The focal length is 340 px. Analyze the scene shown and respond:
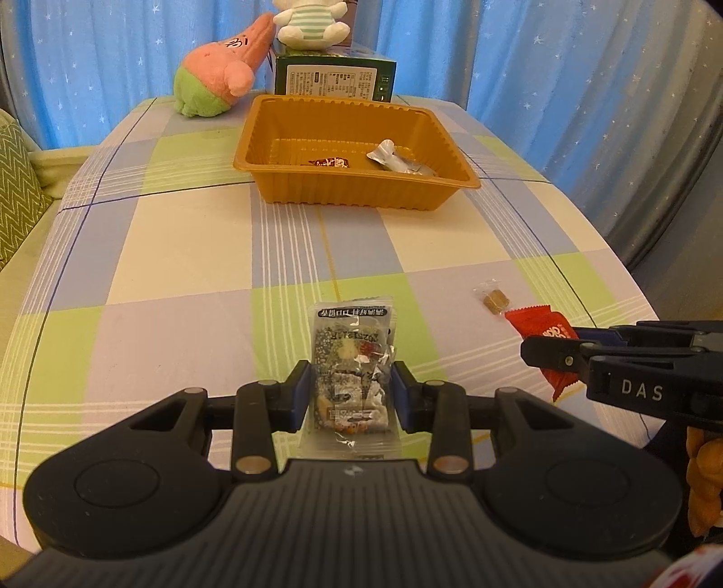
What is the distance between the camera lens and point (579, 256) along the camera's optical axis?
40.2cm

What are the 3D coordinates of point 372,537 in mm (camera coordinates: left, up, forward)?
(-3, -39, 42)

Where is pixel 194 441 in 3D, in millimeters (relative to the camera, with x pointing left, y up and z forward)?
(40, -39, 72)

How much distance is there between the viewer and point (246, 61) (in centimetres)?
49.8

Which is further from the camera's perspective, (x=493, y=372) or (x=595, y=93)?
(x=595, y=93)

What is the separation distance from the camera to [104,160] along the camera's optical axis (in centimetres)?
40.1

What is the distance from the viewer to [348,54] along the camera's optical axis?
1.550 feet

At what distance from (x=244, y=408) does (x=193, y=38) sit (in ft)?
3.131

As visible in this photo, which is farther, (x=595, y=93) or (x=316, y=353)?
(x=595, y=93)

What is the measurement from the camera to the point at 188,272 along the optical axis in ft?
0.961

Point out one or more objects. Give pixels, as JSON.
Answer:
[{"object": "clear snack packet", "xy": [353, 362]}]

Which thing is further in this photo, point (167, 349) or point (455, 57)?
point (455, 57)

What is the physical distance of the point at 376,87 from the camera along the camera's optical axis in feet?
1.664

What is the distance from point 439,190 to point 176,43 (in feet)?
2.723

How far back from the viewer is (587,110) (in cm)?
76.9

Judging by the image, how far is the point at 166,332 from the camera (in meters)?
0.250

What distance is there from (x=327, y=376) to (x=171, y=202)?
1.062ft

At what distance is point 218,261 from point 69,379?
0.601ft
